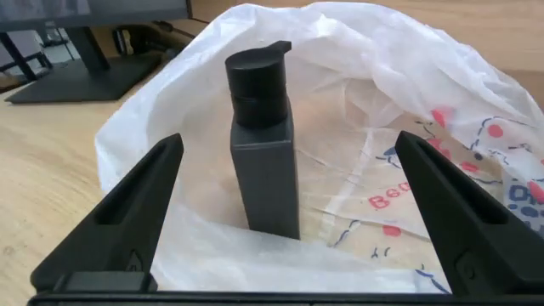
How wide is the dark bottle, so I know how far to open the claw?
3.3 centimeters
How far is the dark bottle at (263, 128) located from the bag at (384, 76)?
18.0 centimeters
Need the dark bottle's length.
11.3 centimeters
